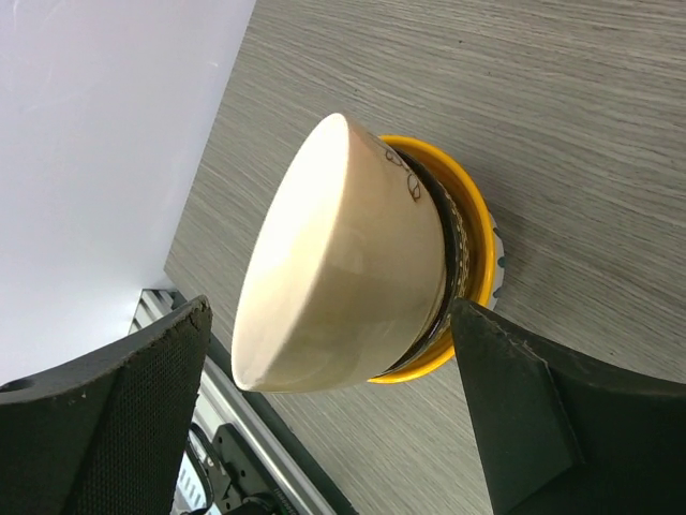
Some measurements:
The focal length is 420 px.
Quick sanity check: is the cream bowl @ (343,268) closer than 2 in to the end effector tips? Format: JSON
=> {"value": true}
